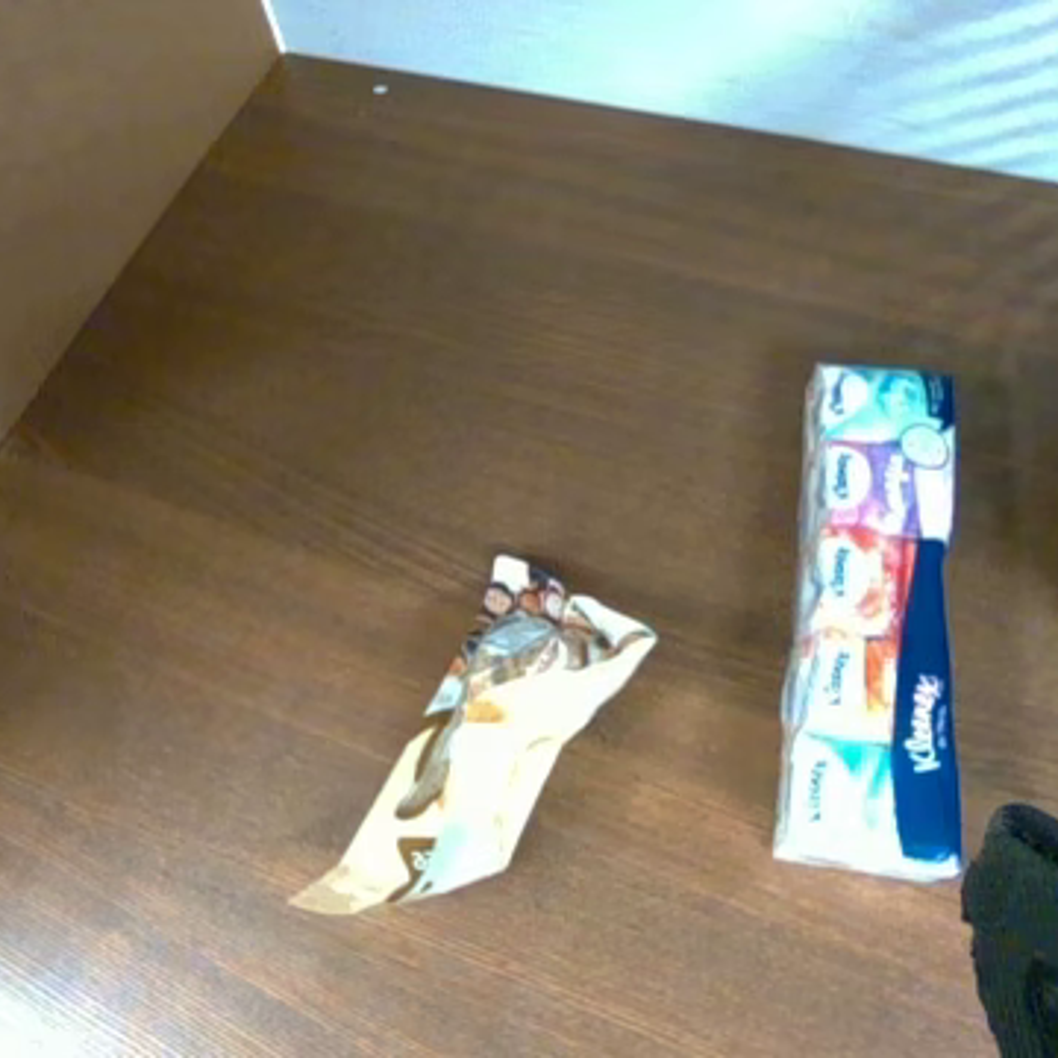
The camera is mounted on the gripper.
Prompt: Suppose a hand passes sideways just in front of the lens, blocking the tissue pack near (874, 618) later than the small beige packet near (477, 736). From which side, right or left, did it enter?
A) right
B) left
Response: B)

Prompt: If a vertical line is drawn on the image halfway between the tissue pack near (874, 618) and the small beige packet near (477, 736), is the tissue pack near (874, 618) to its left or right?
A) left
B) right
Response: B)

